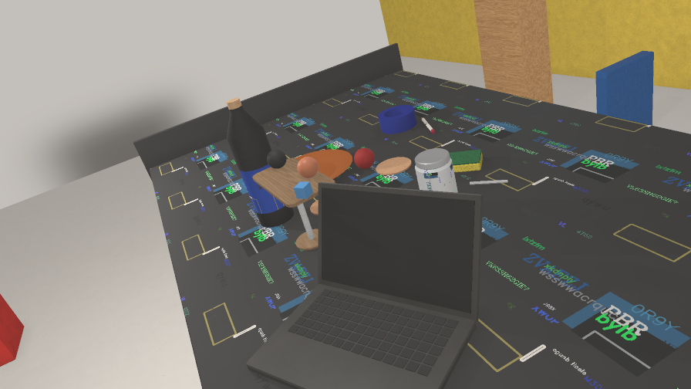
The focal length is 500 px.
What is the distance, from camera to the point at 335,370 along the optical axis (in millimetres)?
735

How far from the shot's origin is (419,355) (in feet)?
2.35

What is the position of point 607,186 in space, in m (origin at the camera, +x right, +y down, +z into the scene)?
(0.521, -0.016, 0.986)

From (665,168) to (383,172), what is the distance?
62.1 centimetres

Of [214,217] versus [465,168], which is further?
[214,217]

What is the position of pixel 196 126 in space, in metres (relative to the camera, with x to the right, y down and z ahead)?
(-0.564, -0.258, 1.874)

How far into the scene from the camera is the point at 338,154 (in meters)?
1.45

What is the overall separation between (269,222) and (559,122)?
2.594 ft

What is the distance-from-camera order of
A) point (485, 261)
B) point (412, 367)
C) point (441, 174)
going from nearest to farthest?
1. point (412, 367)
2. point (485, 261)
3. point (441, 174)

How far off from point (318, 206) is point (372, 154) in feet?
1.48

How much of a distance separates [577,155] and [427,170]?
15.20 inches

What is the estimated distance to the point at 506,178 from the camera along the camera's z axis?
1.11 metres

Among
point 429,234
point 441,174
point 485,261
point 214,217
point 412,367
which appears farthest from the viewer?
point 214,217

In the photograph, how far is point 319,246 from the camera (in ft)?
3.03

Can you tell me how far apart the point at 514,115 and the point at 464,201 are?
0.77 metres

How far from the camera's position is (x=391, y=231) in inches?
32.49

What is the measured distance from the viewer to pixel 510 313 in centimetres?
75.9

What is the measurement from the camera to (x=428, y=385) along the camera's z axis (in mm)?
669

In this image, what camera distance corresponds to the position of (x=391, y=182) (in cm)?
124.4

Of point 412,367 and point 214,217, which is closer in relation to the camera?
point 412,367

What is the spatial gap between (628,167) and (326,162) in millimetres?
773

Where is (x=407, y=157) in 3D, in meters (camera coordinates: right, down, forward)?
(0.169, -0.099, 1.347)
